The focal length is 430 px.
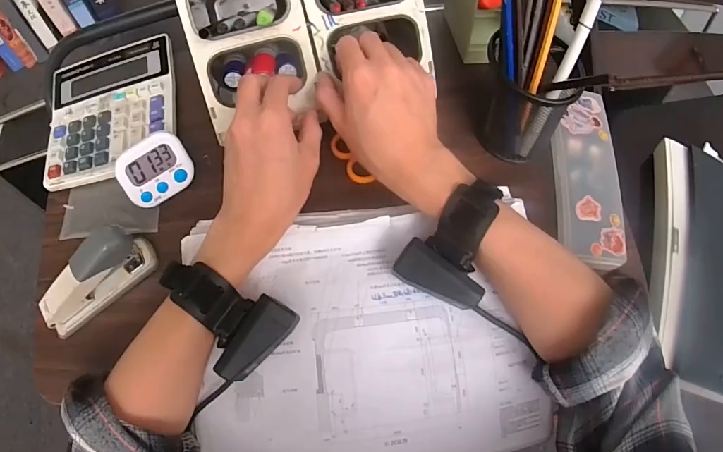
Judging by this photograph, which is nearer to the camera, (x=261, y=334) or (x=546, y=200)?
(x=261, y=334)

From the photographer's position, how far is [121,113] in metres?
0.385

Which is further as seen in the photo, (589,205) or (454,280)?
(589,205)

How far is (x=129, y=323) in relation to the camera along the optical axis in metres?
0.339

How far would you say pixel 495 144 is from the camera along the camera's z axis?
0.381m

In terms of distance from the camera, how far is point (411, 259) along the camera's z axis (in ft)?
1.028

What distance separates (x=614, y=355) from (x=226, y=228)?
287mm

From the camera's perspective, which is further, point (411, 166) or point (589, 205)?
point (589, 205)

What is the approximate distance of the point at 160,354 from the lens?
0.866 ft

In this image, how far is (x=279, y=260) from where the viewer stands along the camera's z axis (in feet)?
1.134

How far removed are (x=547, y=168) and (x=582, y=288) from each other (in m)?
0.149

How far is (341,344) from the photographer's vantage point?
31.8 centimetres

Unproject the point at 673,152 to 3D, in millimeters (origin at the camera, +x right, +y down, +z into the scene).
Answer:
(431, -90, 467)

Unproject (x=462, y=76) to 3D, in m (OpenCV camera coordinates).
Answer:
(0.114, -0.157, 0.440)

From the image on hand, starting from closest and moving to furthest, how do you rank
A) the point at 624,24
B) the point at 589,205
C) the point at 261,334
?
the point at 261,334, the point at 589,205, the point at 624,24

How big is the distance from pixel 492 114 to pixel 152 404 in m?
0.359

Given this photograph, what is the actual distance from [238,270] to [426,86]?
19.7cm

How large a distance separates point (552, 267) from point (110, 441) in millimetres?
319

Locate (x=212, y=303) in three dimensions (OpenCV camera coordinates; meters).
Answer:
(-0.100, 0.053, 0.280)

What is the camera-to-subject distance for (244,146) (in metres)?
0.301

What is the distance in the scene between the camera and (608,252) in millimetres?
330

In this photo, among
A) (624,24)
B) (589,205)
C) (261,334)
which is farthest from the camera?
(624,24)

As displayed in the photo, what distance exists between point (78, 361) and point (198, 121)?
26.4 centimetres
